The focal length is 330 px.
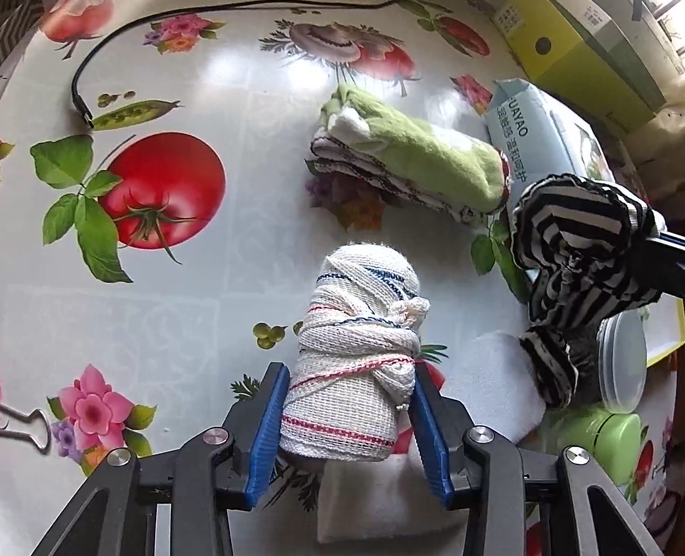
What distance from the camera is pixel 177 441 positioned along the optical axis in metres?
0.123

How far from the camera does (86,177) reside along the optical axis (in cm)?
13.3

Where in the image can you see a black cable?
(239, 5)

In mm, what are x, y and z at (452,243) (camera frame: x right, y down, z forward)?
(67, -21, 195)

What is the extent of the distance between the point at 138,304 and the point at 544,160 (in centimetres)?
24.9

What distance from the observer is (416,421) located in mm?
101

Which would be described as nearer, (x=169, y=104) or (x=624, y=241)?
(x=624, y=241)

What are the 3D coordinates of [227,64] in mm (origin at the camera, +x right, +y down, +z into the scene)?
(-75, -139, 176)

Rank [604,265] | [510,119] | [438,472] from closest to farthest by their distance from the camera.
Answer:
[438,472] < [604,265] < [510,119]

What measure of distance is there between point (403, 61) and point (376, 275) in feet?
0.706

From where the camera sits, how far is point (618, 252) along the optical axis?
90 mm

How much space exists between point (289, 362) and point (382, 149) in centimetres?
10.9

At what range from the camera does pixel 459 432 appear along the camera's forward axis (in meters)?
0.079

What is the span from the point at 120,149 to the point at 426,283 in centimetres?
18.7

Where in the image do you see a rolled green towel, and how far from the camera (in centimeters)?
(417,157), 15.5 centimeters

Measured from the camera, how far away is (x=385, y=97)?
209 millimetres

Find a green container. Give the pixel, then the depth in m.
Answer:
[602,439], 0.145 m

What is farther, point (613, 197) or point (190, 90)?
point (190, 90)

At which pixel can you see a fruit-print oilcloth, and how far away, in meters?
(129, 276), 0.133 meters

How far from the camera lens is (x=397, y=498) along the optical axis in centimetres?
12.3

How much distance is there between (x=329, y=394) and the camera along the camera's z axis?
0.097 m
